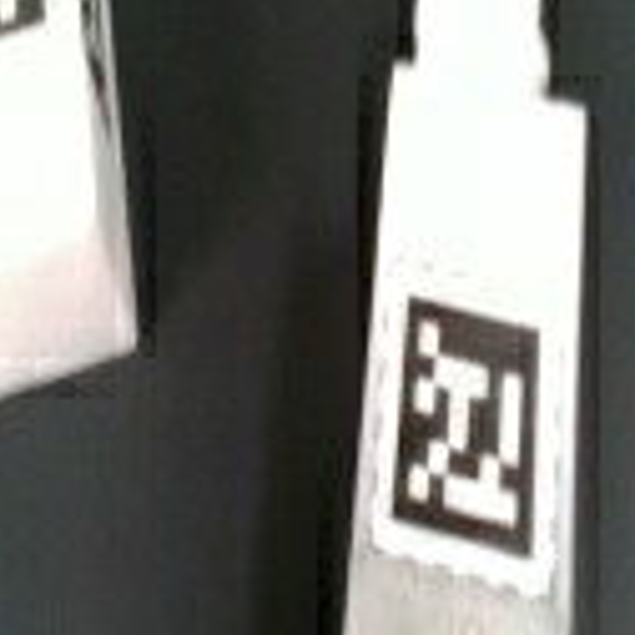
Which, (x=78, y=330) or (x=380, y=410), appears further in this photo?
(x=78, y=330)

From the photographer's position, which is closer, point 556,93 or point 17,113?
point 17,113

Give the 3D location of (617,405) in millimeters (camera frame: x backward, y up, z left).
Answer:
(-143, -9, -54)

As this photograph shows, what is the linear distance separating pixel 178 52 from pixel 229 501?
2.16 inches

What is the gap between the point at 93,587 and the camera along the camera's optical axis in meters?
0.136

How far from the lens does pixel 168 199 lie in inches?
6.07

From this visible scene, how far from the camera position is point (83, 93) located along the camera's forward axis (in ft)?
0.415

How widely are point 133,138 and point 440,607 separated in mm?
86

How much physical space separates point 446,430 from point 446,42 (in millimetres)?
43

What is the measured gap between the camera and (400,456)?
107 millimetres

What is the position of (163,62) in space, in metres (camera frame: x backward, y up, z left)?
(-0.162, 0.029, 0.031)

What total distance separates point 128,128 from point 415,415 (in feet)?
0.250

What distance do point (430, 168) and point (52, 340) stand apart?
0.220 ft

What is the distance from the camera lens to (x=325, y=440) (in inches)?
5.59

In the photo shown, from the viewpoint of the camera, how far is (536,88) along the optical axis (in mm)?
131

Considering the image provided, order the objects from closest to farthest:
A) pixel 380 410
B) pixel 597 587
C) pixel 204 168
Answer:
pixel 380 410
pixel 597 587
pixel 204 168

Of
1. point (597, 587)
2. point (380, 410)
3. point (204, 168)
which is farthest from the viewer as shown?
point (204, 168)

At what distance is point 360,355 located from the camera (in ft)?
0.479

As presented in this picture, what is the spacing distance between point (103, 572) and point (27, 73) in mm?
48

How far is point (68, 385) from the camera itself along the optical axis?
0.475 feet

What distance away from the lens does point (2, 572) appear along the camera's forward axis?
0.448 ft

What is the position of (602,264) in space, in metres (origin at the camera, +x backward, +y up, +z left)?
(-0.150, 0.006, -0.054)
